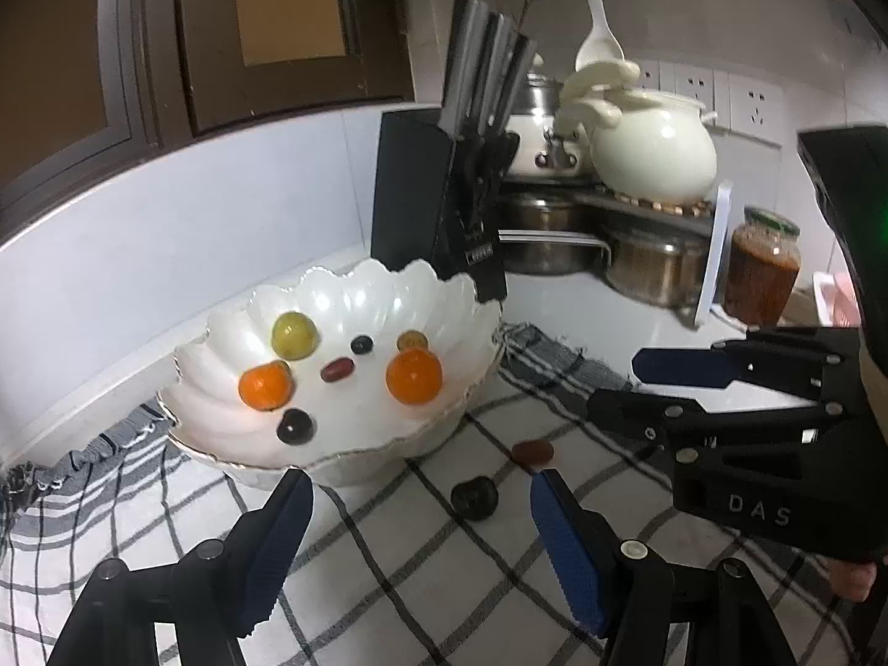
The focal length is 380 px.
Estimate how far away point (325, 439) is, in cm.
28.3
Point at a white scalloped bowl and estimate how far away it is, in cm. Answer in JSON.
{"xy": [364, 431], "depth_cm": 28.7}
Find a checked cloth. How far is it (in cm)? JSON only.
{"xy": [419, 632], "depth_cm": 17.0}
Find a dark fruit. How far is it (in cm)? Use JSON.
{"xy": [474, 497], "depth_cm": 21.5}
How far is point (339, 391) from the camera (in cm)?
33.0
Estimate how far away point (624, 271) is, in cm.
41.3
